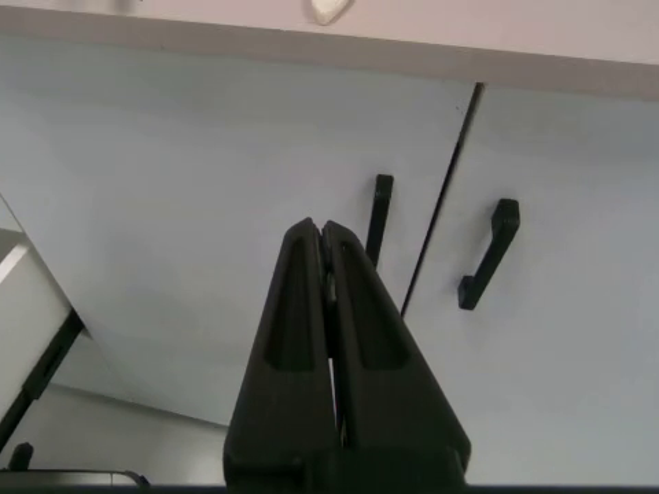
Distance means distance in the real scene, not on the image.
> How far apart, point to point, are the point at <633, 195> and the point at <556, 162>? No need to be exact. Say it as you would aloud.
five centimetres
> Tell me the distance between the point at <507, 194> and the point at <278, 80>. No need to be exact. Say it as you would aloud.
sixteen centimetres
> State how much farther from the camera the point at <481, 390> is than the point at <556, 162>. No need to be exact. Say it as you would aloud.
twenty centimetres
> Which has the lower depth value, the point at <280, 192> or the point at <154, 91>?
the point at <154, 91>
